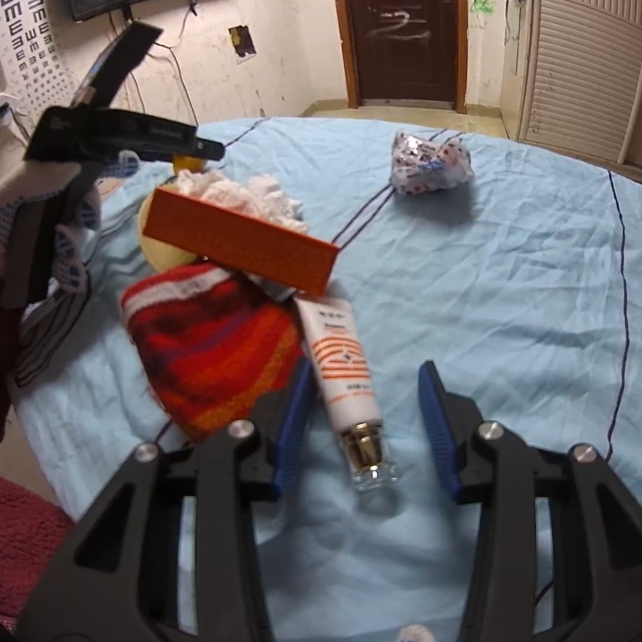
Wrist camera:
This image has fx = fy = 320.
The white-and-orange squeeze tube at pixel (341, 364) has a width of 1.8 centimeters.
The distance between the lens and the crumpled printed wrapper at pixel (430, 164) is 18.5 centimeters.
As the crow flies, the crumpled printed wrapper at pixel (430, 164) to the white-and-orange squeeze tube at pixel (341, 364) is 13.5 centimeters.
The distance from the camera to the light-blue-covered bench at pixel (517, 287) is 15.4 centimeters.
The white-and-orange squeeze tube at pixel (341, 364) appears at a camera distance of 11.6 centimeters.
